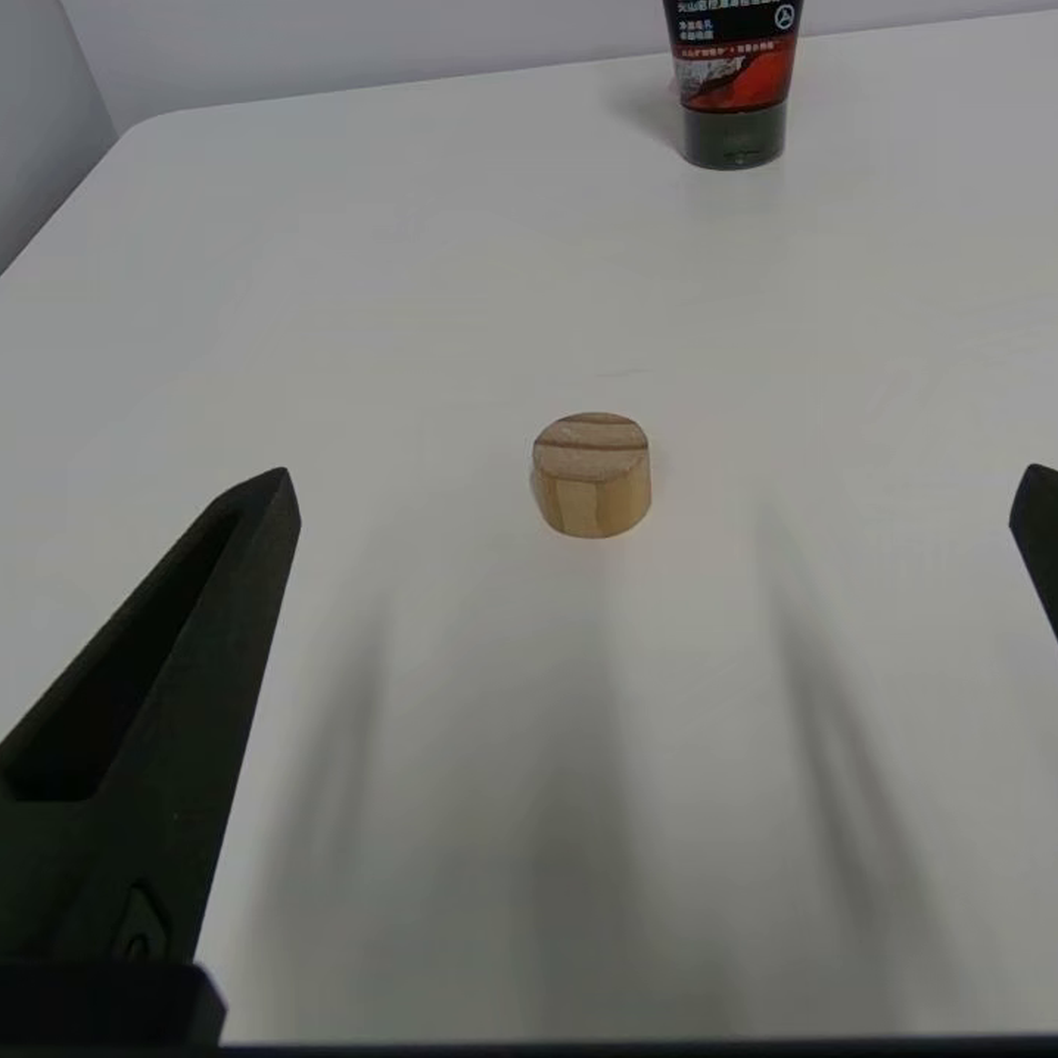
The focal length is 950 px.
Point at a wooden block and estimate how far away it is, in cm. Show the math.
Location: (591, 485)
Edge pixels: (591, 413), (591, 537)
Apparent span = 537 - 413 = 124 px
Actual span ≈ 3.5 cm
Depth = focal length × actual span / apparent span = 950 × 3.5 / 124 = 26.8 cm
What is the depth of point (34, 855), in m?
0.068
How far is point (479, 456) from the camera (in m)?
0.297
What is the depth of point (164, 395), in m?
0.341
